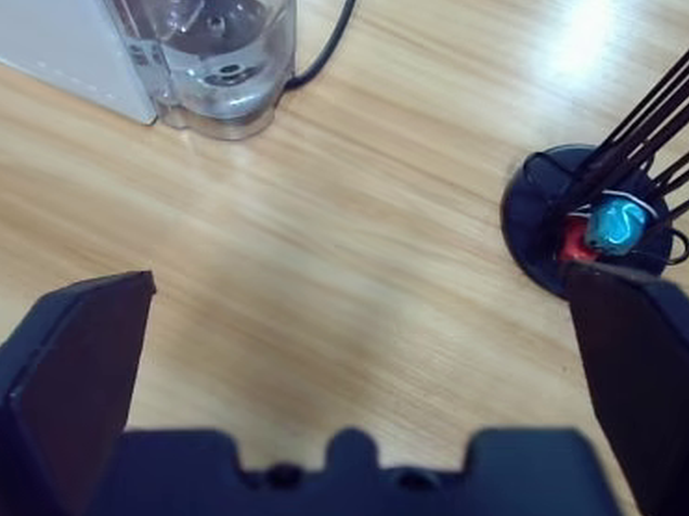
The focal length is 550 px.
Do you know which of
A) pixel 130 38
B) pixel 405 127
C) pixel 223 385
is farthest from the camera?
pixel 405 127

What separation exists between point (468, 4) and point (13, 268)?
35.7 centimetres

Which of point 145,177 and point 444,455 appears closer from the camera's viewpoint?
point 444,455

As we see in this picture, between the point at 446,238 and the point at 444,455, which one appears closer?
the point at 444,455

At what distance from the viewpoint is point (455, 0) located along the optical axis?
16.51 inches

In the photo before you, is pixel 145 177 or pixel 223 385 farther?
pixel 145 177

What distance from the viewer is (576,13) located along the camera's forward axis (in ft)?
1.39

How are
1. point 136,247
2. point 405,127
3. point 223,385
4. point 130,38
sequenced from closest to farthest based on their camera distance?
point 130,38, point 223,385, point 136,247, point 405,127

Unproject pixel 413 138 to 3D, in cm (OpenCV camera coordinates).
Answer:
(4.6, -8.0, 37.9)

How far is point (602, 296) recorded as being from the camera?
0.10 m

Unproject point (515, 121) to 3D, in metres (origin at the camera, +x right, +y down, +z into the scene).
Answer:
(0.118, -0.094, 0.389)

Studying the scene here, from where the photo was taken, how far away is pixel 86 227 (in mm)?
341

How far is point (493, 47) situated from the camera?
0.41m

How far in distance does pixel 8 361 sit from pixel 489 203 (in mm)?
327

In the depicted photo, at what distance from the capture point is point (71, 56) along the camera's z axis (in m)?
0.33

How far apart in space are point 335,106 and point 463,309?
0.16 meters

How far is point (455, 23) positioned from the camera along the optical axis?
41.3 centimetres

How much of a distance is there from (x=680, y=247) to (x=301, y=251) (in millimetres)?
250

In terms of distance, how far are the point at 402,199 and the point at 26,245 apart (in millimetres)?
232

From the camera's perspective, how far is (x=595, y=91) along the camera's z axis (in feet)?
1.32

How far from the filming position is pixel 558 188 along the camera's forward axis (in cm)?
36.0

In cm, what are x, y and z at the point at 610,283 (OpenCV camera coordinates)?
(4.9, 0.5, 10.1)

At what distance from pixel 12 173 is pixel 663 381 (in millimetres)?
377
